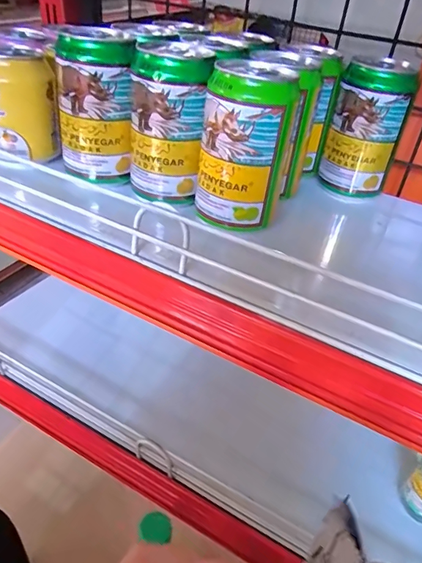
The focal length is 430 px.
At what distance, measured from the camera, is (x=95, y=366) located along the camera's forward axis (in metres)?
0.550

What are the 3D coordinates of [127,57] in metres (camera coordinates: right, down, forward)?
(-0.064, -0.171, 0.330)

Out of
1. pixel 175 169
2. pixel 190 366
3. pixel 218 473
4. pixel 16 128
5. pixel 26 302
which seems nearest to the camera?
pixel 175 169

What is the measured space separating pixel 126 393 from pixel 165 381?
1.92 inches

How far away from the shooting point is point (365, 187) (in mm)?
399

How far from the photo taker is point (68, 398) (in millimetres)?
495

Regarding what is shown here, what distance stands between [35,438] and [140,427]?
34.7cm

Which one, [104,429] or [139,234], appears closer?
[139,234]

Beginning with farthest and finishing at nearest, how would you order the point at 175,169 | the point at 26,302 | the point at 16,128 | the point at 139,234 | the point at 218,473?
the point at 26,302, the point at 218,473, the point at 16,128, the point at 175,169, the point at 139,234

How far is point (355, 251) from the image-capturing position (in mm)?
467

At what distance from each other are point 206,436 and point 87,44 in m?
0.377

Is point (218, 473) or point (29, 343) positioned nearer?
point (218, 473)

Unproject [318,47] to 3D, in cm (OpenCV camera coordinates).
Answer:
(9.9, -21.7, 40.1)

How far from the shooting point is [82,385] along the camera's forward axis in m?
0.530

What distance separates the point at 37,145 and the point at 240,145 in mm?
202

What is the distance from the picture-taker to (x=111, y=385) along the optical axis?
531mm

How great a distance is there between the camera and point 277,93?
0.910 feet

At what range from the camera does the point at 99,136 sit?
34.7 centimetres

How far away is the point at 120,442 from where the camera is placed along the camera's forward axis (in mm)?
449

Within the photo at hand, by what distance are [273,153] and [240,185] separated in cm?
3.1

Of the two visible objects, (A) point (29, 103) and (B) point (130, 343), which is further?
(B) point (130, 343)

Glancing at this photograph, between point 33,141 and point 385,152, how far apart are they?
0.311 m

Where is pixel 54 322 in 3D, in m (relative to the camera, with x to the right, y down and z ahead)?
(-0.213, 0.056, 0.589)
